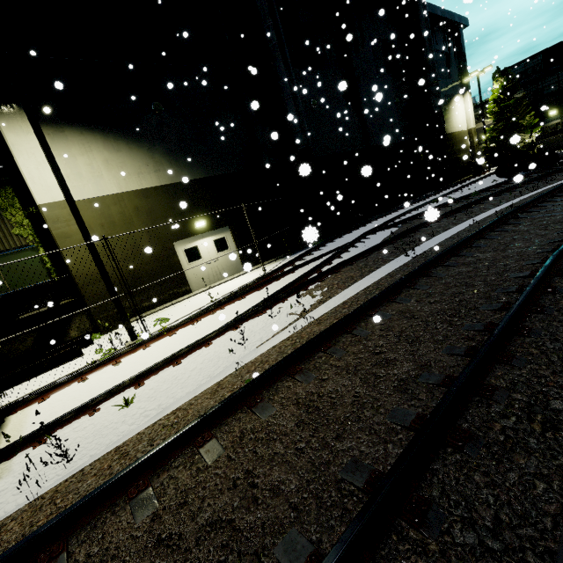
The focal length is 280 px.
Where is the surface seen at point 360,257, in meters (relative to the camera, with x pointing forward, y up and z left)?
(9.28, 0.80, -2.60)

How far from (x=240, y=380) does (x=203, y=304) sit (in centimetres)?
671

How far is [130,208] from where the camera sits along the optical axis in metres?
11.8

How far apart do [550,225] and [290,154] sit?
1324cm

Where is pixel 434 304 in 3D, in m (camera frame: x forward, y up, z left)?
(4.75, -0.39, -2.57)

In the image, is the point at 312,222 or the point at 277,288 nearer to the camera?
the point at 277,288

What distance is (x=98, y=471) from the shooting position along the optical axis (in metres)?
3.38

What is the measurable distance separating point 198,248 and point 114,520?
11954 mm

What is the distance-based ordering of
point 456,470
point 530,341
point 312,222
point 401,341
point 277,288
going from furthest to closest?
point 312,222 → point 277,288 → point 401,341 → point 530,341 → point 456,470

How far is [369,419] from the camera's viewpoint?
9.28 feet

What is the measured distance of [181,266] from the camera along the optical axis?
13.1m

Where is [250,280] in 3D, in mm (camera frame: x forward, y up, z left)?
(12492, 59, 1386)

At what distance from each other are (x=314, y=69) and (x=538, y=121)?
93.8 feet

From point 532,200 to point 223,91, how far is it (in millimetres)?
14057

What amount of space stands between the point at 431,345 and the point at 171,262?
1159 centimetres

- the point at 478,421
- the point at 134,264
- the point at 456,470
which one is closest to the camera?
the point at 456,470

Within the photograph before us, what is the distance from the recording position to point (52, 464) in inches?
145

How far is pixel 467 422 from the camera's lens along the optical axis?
2.44 metres

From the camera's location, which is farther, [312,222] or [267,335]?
[312,222]

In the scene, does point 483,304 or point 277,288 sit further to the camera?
point 277,288

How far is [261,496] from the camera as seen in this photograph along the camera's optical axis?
2383mm

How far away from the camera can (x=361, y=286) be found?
7.22 metres

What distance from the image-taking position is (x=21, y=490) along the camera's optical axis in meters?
3.44
